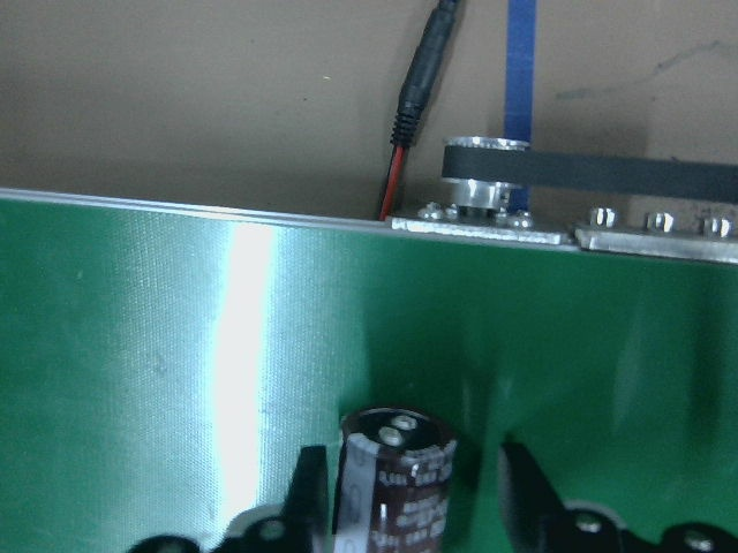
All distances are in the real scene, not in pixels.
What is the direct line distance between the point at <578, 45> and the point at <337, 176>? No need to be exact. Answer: Around 10 centimetres.
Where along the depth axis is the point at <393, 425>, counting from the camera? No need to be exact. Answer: Around 14 centimetres.
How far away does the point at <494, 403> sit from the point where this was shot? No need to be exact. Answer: Around 15 centimetres.
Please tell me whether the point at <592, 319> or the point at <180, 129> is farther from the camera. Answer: The point at <180, 129>.
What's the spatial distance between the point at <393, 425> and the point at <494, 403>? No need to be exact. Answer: Around 3 centimetres.
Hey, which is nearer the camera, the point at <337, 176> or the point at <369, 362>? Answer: The point at <369, 362>.
